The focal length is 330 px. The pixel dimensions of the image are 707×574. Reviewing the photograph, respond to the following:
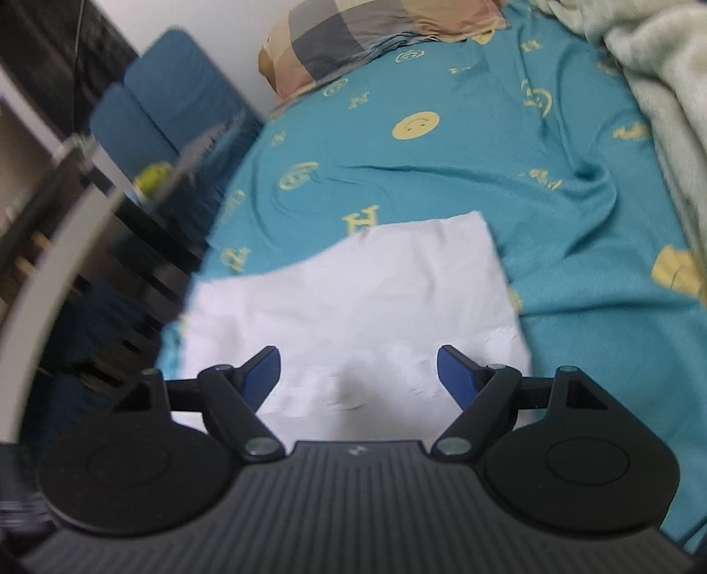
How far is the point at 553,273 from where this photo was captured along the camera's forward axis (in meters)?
0.20

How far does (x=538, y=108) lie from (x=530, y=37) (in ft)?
1.05

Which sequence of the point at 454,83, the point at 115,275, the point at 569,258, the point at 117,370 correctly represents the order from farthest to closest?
1. the point at 115,275
2. the point at 117,370
3. the point at 454,83
4. the point at 569,258

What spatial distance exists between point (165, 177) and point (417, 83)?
3.451 feet

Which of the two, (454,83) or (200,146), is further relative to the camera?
(200,146)

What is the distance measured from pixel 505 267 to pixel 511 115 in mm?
265

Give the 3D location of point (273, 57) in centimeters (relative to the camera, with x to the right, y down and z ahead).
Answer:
(-28.8, -73.1, 90.9)

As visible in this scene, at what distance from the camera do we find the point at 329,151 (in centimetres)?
51.9

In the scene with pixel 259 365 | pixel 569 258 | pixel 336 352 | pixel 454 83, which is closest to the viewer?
pixel 259 365

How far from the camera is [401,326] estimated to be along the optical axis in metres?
0.23

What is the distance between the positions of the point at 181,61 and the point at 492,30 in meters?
1.19

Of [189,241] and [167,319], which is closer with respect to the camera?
[189,241]

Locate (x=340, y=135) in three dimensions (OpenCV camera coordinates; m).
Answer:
(-0.033, -0.242, 0.539)

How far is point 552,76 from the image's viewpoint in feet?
1.21

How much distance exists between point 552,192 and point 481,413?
24.9 cm

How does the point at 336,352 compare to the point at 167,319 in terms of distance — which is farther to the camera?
the point at 167,319

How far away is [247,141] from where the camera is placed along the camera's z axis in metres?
1.07

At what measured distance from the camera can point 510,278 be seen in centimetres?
21.7

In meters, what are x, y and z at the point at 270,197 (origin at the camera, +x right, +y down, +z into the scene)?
(-0.147, -0.126, 0.521)

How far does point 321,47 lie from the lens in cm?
79.6

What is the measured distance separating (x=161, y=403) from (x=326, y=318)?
209 mm

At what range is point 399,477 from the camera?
48 mm

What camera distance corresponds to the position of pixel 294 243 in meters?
0.40
